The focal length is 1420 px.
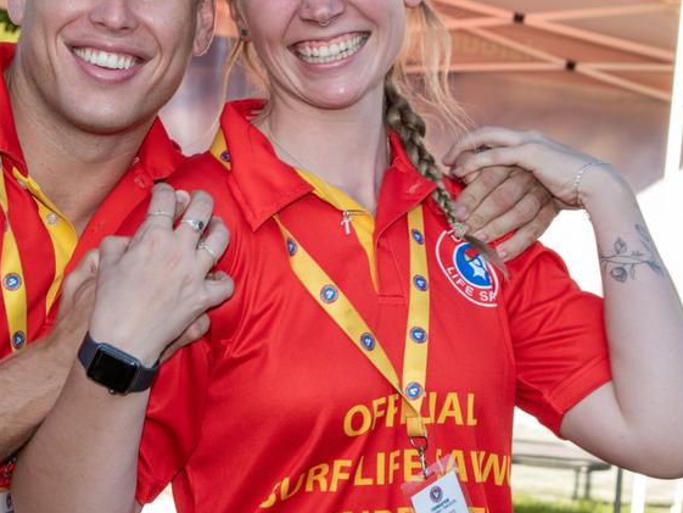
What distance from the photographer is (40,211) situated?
82.4 inches

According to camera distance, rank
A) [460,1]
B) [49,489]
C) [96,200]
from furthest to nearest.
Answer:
[460,1]
[96,200]
[49,489]

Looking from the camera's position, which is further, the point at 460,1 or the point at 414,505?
the point at 460,1

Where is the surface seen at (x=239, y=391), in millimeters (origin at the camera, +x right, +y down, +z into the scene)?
(-140, 184, 1942)

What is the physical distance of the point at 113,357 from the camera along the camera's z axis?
1.74 m

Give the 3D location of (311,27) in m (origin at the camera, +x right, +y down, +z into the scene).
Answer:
(-0.05, -0.35, 2.17)

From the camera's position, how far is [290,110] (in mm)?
2246

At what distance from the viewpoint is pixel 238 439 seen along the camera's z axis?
6.40 feet

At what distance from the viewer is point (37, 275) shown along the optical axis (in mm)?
2039

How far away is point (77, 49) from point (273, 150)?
0.33 m

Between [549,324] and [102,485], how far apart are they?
777mm

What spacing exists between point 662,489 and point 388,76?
23.7 feet

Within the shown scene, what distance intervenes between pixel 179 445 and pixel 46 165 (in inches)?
19.4

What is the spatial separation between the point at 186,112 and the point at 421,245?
641 centimetres

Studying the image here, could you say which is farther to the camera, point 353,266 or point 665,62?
point 665,62

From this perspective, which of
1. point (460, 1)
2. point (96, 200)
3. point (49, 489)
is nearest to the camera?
point (49, 489)

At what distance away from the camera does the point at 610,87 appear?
373 inches

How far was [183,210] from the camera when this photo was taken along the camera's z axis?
1.90 metres

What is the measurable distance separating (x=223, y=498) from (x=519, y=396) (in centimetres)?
55

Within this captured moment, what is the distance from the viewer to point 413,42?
2.55 meters

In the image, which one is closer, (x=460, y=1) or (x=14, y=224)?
(x=14, y=224)

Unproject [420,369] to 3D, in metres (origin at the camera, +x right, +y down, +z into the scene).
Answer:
(0.11, 0.16, 2.02)

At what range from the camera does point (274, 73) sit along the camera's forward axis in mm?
2228
